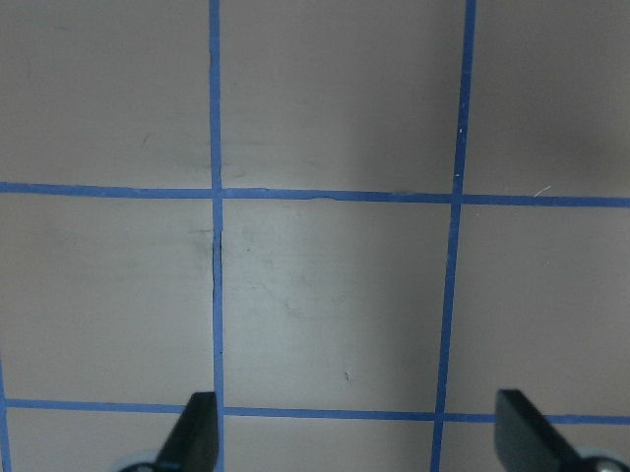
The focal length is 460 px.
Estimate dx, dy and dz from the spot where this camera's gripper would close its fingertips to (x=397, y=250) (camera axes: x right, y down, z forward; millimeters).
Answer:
(68, -43, 308)

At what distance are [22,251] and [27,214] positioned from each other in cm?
3.9

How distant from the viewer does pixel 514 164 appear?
0.453 metres

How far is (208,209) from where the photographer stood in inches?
18.21

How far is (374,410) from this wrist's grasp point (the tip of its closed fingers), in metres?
0.367

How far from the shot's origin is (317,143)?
1.479 ft

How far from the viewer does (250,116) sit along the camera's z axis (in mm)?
447

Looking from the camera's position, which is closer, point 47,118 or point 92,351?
point 47,118

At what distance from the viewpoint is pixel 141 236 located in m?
0.467

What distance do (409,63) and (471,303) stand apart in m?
0.251

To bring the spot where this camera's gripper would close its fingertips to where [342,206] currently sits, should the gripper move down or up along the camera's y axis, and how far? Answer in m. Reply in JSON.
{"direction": "up", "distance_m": 0.088}

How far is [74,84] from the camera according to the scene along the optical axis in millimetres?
443

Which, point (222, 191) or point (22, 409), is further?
point (22, 409)

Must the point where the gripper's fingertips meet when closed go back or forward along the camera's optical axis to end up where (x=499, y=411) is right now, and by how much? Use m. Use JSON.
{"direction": "back", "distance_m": 0.018}

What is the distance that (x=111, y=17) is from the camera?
432 mm

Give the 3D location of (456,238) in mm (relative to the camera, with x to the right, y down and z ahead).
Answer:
(140, 3, 466)

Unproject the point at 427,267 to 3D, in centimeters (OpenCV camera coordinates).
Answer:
(11.2, 3.4, 47.1)

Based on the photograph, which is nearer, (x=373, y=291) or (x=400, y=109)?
(x=400, y=109)

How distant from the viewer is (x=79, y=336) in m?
0.486

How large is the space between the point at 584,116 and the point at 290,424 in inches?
17.32

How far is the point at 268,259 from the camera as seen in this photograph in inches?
18.53

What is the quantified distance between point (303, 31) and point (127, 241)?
273mm

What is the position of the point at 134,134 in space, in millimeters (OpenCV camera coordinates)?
(-183, -100, 450)

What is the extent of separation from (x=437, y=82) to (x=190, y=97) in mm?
240

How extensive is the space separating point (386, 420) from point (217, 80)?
15.70 inches
